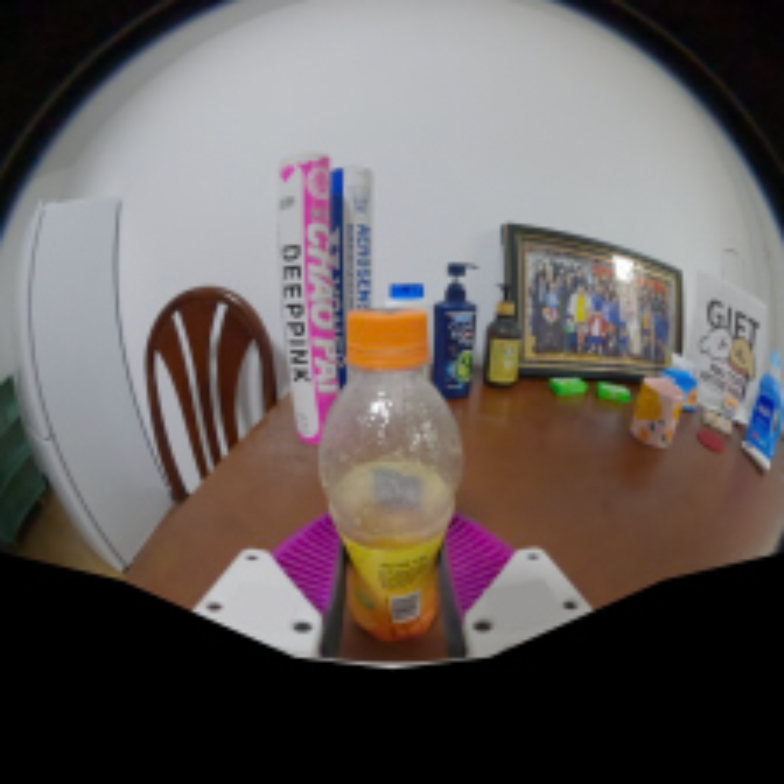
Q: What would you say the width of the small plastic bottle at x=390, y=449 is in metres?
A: 0.051 meters
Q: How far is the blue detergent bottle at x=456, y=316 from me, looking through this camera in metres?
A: 0.499 meters
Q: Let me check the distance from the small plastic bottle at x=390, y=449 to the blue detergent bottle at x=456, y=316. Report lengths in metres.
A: 0.437 meters
